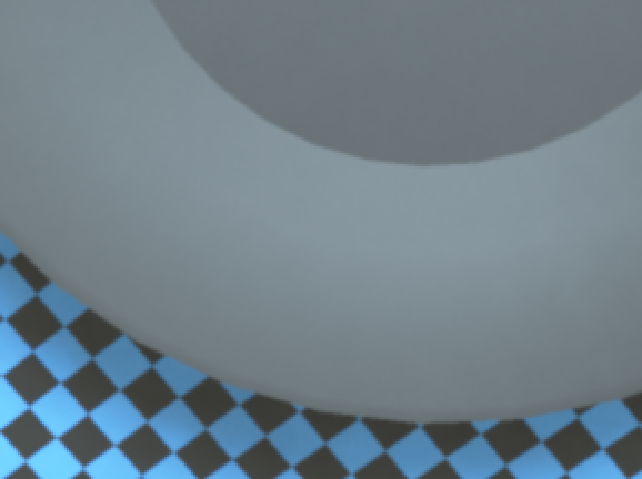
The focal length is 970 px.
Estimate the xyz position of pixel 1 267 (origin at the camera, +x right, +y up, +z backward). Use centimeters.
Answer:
(-6.7, -0.6, -19.9)

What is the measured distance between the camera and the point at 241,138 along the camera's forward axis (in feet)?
0.618

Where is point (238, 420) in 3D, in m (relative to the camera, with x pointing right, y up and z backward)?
(-0.018, -0.039, -0.209)

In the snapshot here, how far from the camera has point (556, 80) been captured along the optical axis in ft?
0.624

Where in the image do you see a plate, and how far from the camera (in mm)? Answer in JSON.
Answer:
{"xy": [409, 12], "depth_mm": 186}

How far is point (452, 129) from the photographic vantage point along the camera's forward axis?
192 millimetres

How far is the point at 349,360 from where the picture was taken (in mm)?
186

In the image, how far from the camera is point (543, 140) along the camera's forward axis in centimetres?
19.3

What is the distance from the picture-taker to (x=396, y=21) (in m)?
0.186

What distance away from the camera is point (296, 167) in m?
0.190

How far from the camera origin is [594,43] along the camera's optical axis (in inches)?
7.43
